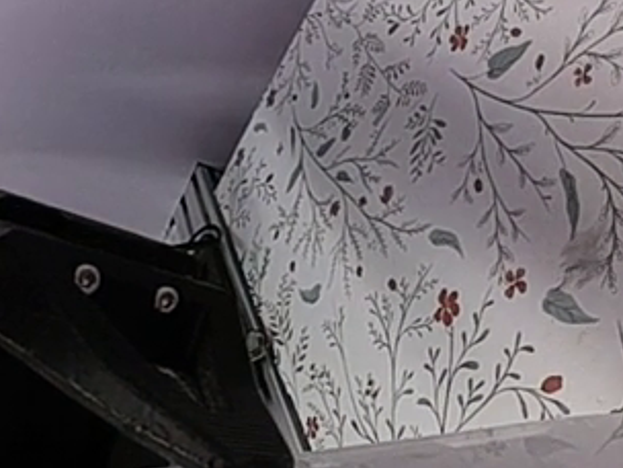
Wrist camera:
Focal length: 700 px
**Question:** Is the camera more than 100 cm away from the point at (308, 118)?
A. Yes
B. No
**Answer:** B

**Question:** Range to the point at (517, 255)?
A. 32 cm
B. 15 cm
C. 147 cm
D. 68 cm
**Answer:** A

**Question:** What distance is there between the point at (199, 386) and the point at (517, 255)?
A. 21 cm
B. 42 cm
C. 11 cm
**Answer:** A

